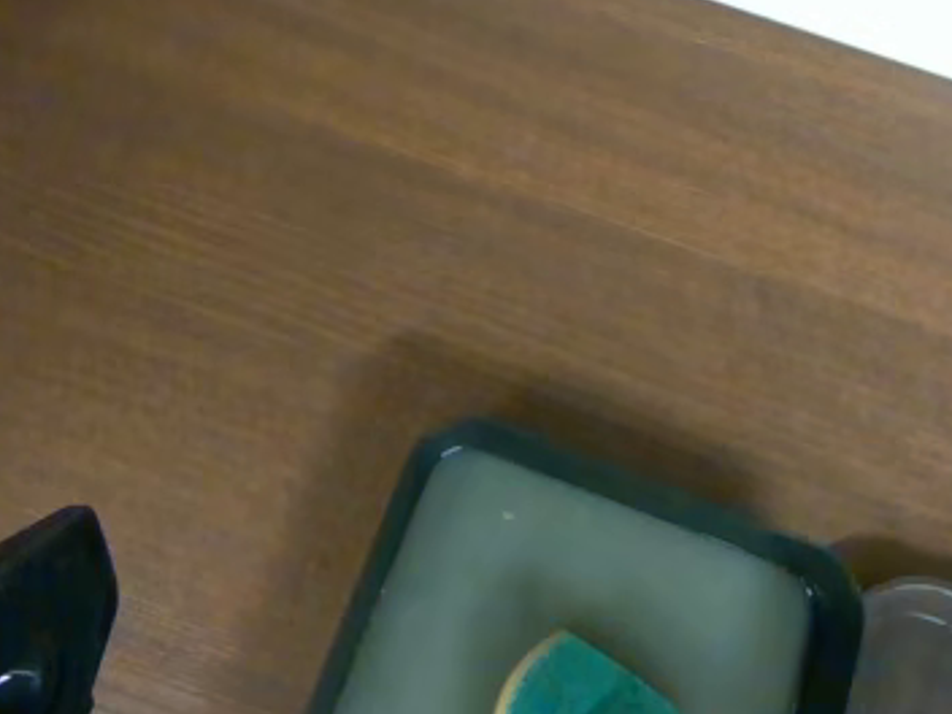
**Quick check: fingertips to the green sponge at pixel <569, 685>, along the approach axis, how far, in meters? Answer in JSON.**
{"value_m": 0.150}

